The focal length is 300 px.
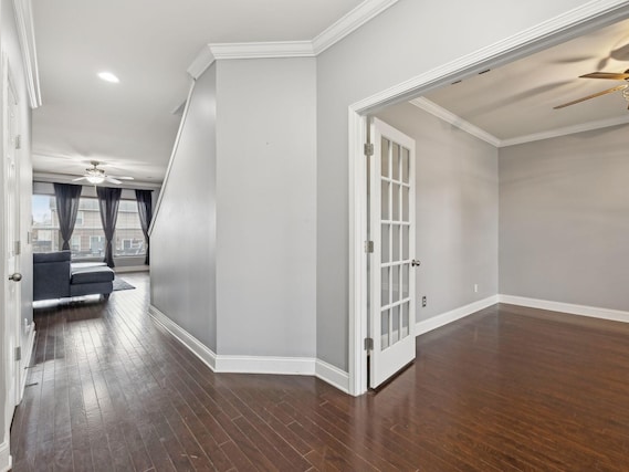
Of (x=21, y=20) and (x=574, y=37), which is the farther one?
(x=21, y=20)

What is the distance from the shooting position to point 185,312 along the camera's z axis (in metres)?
3.39

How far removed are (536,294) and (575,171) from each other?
197 centimetres

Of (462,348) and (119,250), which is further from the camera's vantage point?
(119,250)

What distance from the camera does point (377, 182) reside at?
2329mm

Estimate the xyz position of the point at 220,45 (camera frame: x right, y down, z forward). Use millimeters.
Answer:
(-816, -1660, 2607)

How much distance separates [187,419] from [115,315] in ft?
11.0

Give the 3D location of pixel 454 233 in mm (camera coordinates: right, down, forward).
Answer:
(2003, -31, 4187)

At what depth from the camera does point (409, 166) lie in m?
2.86

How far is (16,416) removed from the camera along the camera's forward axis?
2028 mm

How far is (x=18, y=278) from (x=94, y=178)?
5884 mm

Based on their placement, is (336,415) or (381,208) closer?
(336,415)

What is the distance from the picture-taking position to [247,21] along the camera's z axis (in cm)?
230

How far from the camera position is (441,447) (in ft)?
5.61

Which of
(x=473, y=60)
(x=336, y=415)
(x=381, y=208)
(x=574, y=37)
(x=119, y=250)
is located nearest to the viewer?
(x=574, y=37)

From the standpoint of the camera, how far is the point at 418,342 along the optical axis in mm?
3365

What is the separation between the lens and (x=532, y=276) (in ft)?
15.6

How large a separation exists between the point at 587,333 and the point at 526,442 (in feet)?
9.09

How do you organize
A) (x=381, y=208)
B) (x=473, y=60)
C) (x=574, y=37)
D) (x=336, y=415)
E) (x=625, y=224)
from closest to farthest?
(x=574, y=37) → (x=473, y=60) → (x=336, y=415) → (x=381, y=208) → (x=625, y=224)

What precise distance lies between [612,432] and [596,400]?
41 centimetres

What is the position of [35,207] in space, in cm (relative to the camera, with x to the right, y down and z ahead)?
(-763, -79, 829)

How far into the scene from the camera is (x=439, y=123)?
391 centimetres

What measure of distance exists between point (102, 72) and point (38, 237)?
25.1ft
